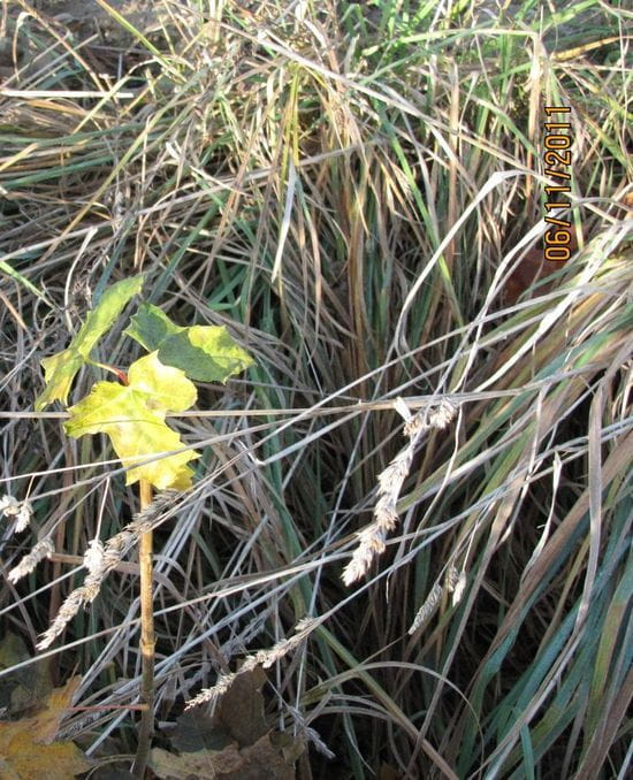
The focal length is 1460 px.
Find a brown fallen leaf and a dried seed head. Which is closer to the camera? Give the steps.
Brown fallen leaf: pixel (534, 273), depth ~ 104.9 cm
Dried seed head: pixel (31, 559), depth ~ 64.0 cm
Comparison: 64.0 < 104.9
Closer: dried seed head
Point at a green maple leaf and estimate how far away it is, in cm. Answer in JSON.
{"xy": [140, 421], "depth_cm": 68.4}
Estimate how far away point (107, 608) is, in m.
0.937
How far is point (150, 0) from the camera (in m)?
1.242
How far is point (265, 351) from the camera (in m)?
1.013
